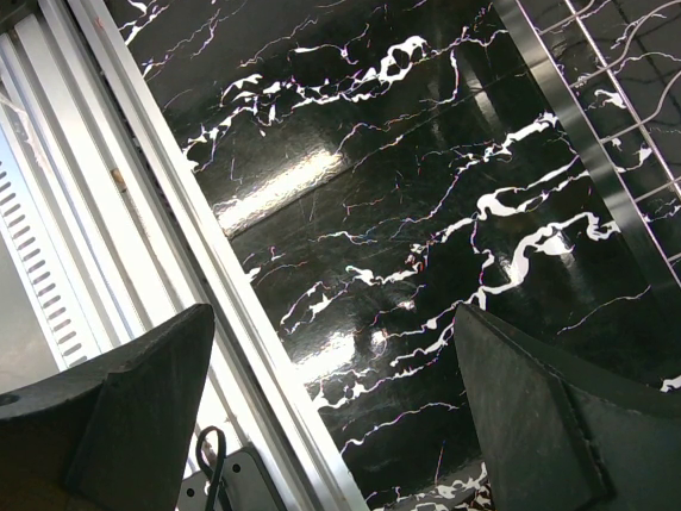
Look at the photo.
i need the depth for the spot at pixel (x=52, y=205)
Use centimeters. Roughly 38.3 cm from the viewpoint.
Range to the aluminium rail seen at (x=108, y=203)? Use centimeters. The camera is 37.6 cm from the aluminium rail seen at (x=108, y=203).
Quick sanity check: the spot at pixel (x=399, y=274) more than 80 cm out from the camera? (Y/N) N.
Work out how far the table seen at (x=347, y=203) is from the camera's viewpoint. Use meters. 0.343 m from the camera.
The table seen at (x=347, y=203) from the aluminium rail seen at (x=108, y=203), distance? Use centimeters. I get 19.6 cm.
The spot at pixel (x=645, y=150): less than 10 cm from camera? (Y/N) N.
